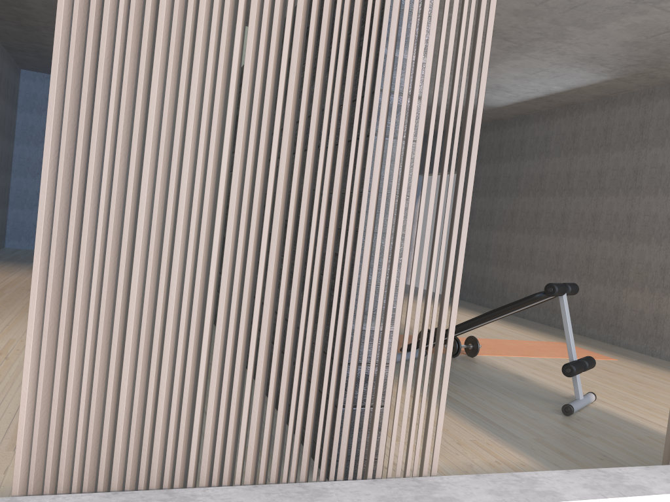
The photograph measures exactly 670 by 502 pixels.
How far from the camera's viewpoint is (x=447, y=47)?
5584 millimetres

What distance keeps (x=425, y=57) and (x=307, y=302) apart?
3.68ft

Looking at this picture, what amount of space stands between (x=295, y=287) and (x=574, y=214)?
247 inches

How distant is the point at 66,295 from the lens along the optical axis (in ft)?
4.30

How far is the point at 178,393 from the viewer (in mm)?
1420

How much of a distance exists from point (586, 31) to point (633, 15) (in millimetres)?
463

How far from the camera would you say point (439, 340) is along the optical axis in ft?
5.45

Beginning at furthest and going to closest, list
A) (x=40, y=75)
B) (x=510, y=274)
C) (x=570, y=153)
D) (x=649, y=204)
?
(x=40, y=75), (x=510, y=274), (x=570, y=153), (x=649, y=204)

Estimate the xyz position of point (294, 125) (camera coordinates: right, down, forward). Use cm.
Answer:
(-10, -33, 150)

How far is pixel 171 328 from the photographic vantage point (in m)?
1.40

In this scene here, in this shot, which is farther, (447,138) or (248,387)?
(447,138)

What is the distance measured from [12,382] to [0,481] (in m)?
1.09

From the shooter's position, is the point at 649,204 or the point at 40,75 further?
the point at 40,75

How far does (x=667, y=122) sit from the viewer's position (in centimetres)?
591

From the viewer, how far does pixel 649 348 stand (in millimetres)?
5852

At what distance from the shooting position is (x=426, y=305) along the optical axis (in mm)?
1635

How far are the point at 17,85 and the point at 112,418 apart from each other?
9.06m

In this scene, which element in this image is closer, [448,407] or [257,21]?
[257,21]

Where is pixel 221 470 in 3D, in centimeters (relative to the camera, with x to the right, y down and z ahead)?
(-29, 57, 150)

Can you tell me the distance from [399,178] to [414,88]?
593 millimetres

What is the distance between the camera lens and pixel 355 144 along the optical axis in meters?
1.53

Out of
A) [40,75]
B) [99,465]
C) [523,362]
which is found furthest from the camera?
[40,75]

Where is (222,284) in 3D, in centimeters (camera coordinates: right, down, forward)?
(-28, 8, 143)
